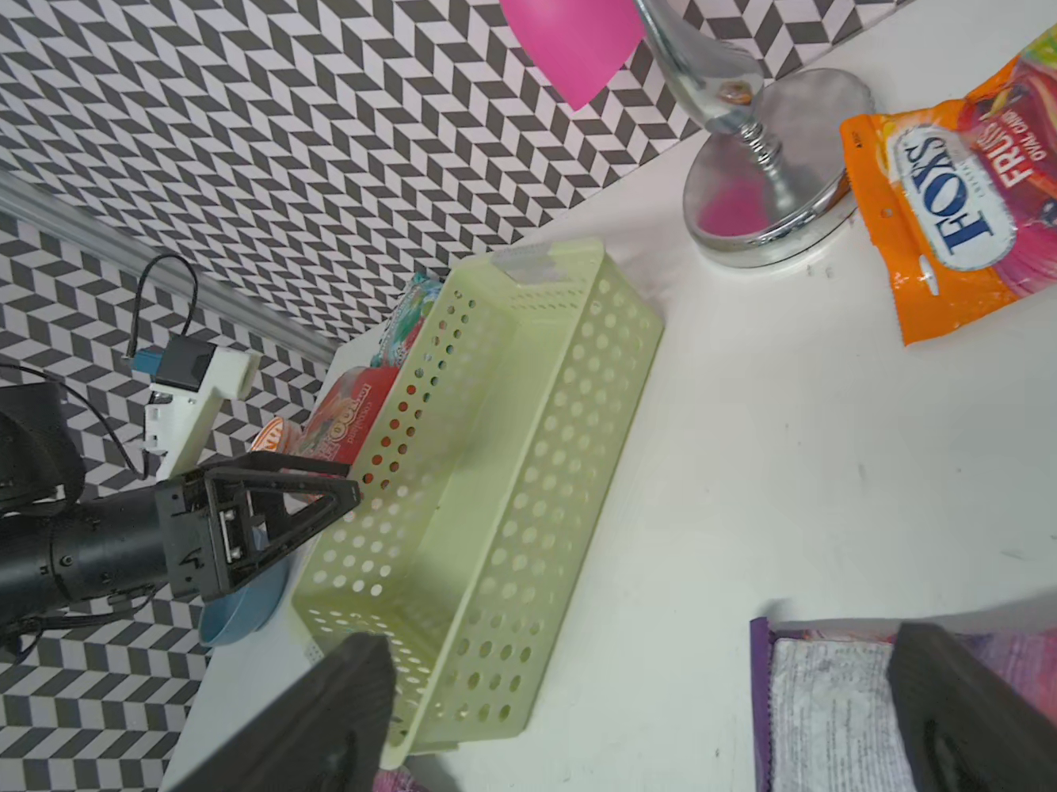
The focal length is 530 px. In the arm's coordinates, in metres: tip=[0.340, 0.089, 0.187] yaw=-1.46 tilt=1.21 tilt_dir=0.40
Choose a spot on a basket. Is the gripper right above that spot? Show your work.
Basket: pixel (449, 564)
Where the gripper would land: (903, 723)
Offset right in the picture ≈ -0.303 m
Offset up in the picture ≈ 0.108 m
Picture right, in the arm's axes = (cos(yaw), sin(yaw)) = (cos(-1.46), sin(-1.46)) = (0.111, -0.994)
Picture up, in the arm's axes = (-sin(yaw), cos(yaw)) = (0.994, 0.111)
Move = offset right × picture right + offset up × picture up = -0.303 × (0.111, -0.994) + 0.108 × (0.994, 0.111) = (0.074, 0.313) m
New position = tip + move = (0.340, 0.089) + (0.074, 0.313) = (0.414, 0.402) m
Distance to move = √(0.074² + 0.313²) = 0.322 m
Lined up (within 0.02 m)? 0.322 ≥ 0.02, so no
